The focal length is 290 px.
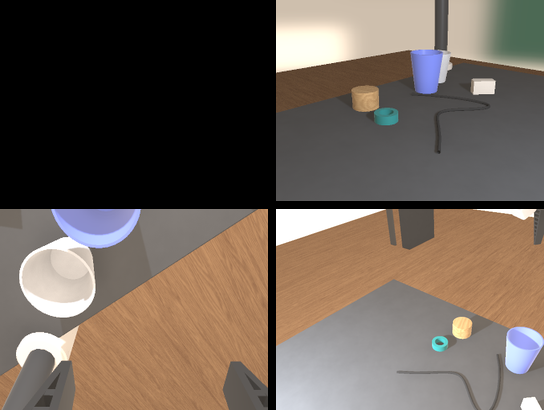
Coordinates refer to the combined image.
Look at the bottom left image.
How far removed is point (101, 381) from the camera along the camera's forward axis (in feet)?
5.629

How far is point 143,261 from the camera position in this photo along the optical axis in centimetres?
44.0

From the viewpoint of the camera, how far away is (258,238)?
132.0cm

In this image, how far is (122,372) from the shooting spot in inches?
66.23

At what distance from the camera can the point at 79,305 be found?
0.386m

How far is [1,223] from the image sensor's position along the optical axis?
16.32 inches

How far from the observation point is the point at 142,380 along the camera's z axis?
5.607 ft

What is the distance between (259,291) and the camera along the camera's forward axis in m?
1.436

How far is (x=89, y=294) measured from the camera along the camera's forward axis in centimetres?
38.1
